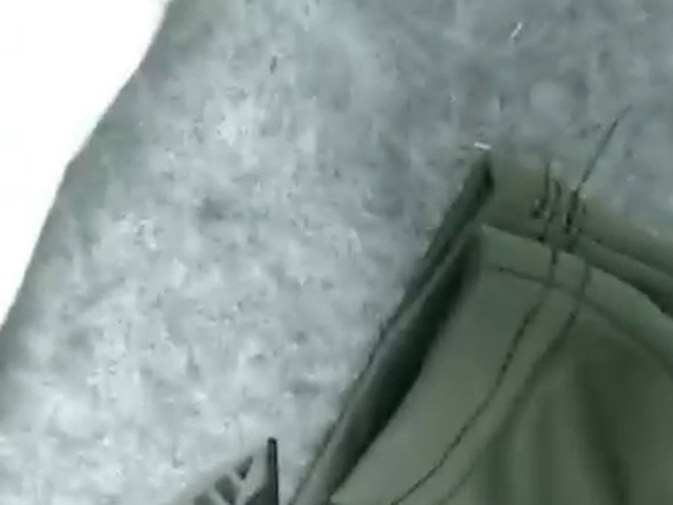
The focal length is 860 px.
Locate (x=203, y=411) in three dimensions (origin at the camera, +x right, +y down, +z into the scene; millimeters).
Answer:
(-27, 32, 171)

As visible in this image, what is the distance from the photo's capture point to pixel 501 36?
0.151 m

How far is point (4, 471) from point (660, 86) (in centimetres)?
14.7

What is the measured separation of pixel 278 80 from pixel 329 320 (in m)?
0.046

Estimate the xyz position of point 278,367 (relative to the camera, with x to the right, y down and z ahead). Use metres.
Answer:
(-0.011, 0.023, 0.168)

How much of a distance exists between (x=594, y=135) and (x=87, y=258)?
95 mm

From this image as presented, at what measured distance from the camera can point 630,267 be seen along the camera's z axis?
0.156m

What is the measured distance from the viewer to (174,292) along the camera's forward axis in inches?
6.39

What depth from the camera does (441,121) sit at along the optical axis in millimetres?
155

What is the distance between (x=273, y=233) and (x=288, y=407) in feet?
0.120

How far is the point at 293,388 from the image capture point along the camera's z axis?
0.170m

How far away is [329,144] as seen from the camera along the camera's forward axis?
0.155 meters

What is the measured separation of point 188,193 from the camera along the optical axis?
15.7 centimetres

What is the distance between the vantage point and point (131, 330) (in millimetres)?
165

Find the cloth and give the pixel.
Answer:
[547,500]
